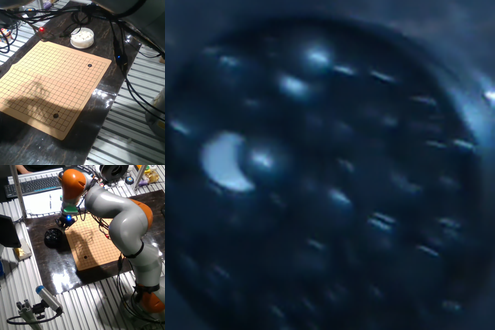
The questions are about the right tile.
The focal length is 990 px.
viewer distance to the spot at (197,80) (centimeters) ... 38
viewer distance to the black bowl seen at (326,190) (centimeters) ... 38
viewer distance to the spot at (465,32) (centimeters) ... 40
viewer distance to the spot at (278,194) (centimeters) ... 38
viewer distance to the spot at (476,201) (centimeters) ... 36
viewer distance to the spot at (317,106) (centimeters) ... 38
